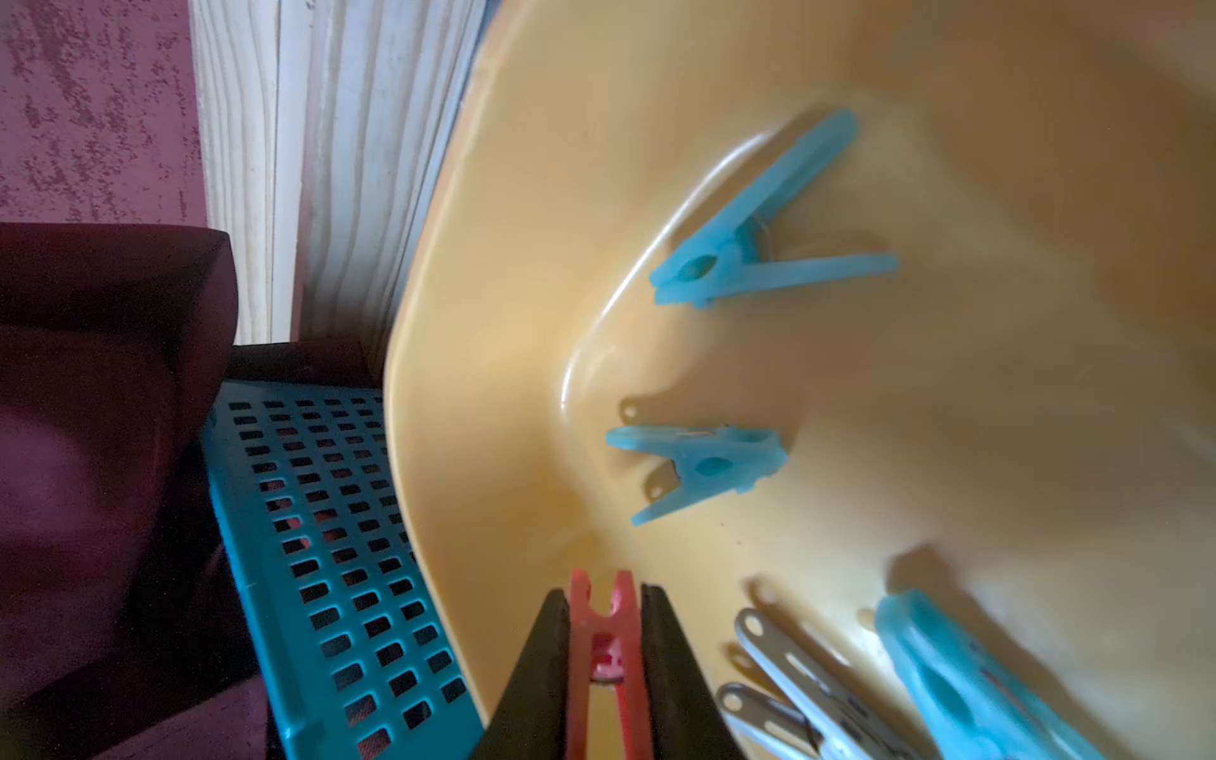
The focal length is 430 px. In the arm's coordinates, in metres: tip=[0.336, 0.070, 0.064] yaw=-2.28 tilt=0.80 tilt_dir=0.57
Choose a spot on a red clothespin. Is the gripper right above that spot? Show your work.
Red clothespin: at (603, 650)
Where the gripper would land: (717, 522)
Gap right in the image ≈ 0.010 m, after correcting for the viewing angle (in raw pixels, the point is left of the landing spot)
Gap up in the image ≈ 0.004 m
Image right, in the arm's axes = (cos(yaw), sin(yaw)) = (cos(-2.28), sin(-2.28)) = (-0.651, -0.759)
Image up, in the arm's axes = (-sin(yaw), cos(yaw)) = (0.759, -0.651)
Move = gap right × image right + gap up × image up = 0.010 × (-0.651, -0.759) + 0.004 × (0.759, -0.651) = (-0.003, -0.010) m
Goal = tip + move = (0.336, 0.070) + (-0.003, -0.010) = (0.333, 0.060) m
Length of the move = √((-0.003)² + (-0.010)²) = 0.010 m
Lined up (within 0.02 m)? 0.010 < 0.02, so yes
